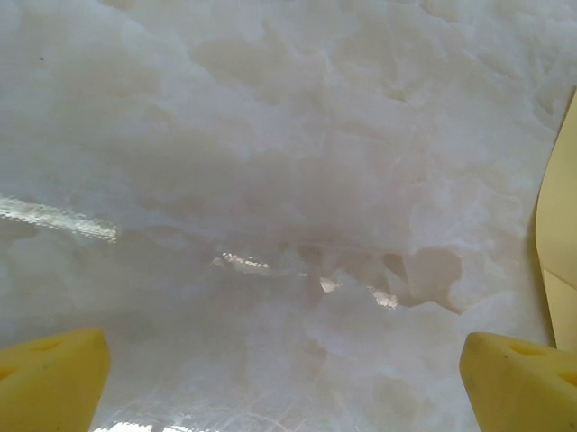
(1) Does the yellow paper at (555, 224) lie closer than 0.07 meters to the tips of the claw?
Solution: no
